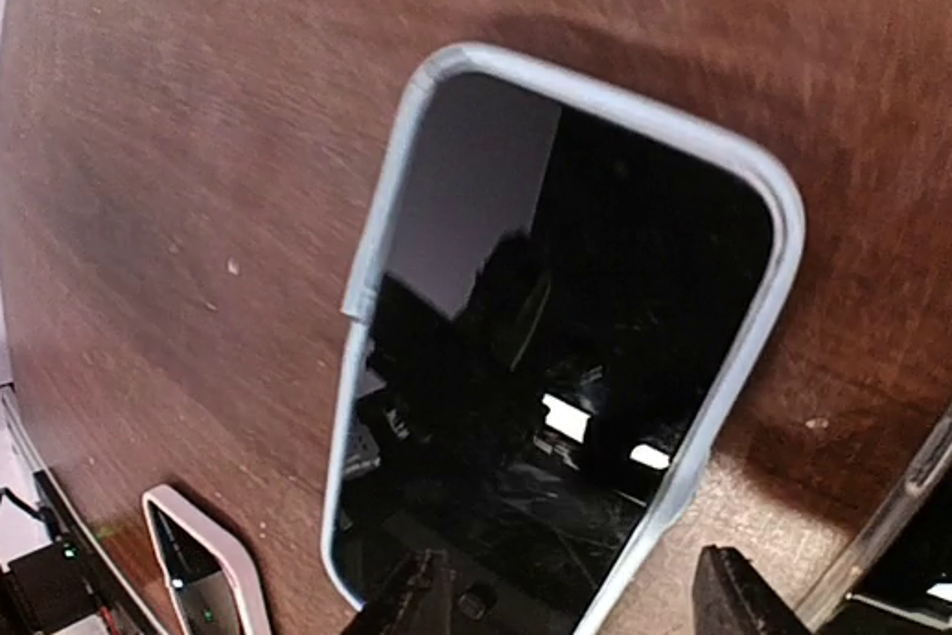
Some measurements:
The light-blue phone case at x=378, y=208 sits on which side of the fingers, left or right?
left
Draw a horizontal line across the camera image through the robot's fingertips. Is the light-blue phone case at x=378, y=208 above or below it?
above
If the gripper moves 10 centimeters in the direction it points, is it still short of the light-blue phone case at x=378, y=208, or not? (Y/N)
N
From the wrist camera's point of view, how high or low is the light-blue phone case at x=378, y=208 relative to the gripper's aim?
up 4.5 centimeters
